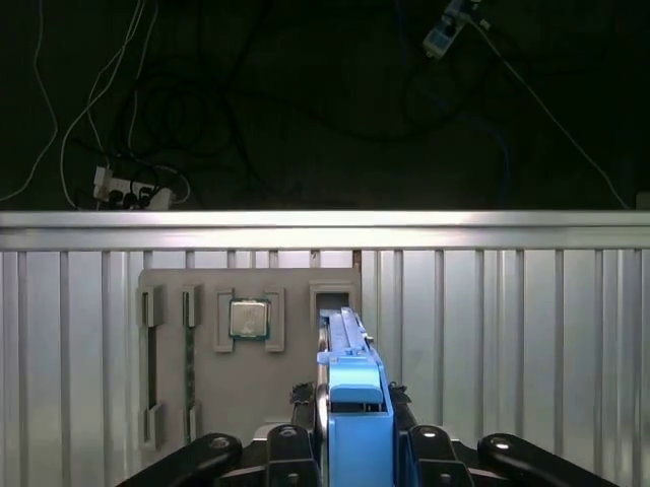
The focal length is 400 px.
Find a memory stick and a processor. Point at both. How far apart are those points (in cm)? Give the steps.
Memory stick: at (188, 356), depth ≈ 35.5 cm
Processor: at (246, 320), depth ≈ 36.0 cm
Gap across the image ≈ 6.0 cm
Depth gap = 36.0 − 35.5 = 0.5 cm
Distance = √(gap across the image² + depth gap²) = √(6.0² + 0.5²) = 6.0 cm
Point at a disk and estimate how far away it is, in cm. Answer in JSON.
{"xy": [350, 391], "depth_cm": 13.7}
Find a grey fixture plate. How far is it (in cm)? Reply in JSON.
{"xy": [254, 391], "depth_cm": 37.3}
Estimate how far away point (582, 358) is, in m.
0.39
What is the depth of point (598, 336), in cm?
38.7
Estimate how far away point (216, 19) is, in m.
1.16
